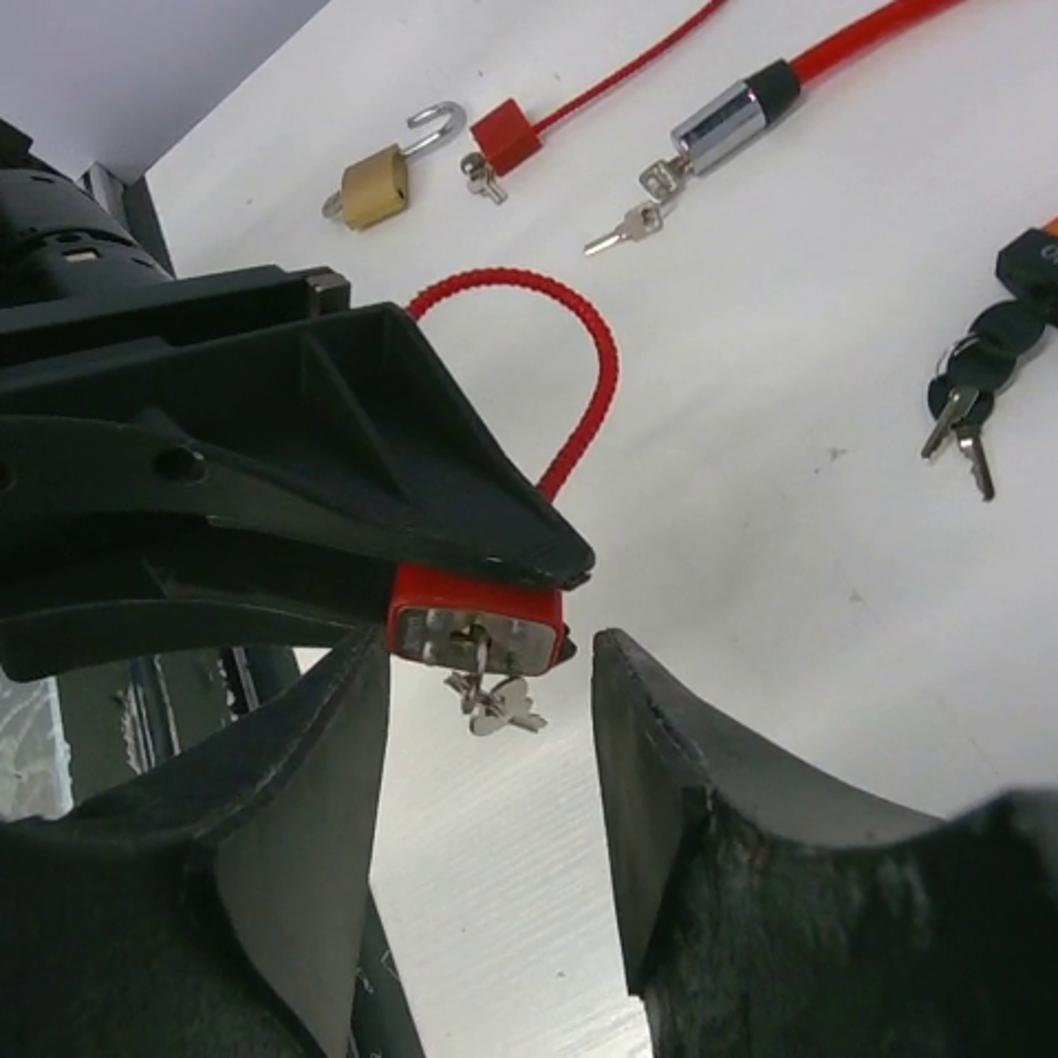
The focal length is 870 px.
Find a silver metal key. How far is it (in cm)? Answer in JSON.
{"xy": [959, 402], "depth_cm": 31.9}
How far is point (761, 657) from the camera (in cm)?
33.1
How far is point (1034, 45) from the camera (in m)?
0.367
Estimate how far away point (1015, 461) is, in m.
0.313
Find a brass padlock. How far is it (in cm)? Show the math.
Location: (371, 197)
Edges: (337, 219), (464, 117)
Apparent span = sqrt((464 - 337)**2 + (219 - 117)**2) = 163 px
Actual span ~ 10.1 cm
Depth = focal length * actual span / apparent span = 870 * 10.1 / 163 = 53.9 cm
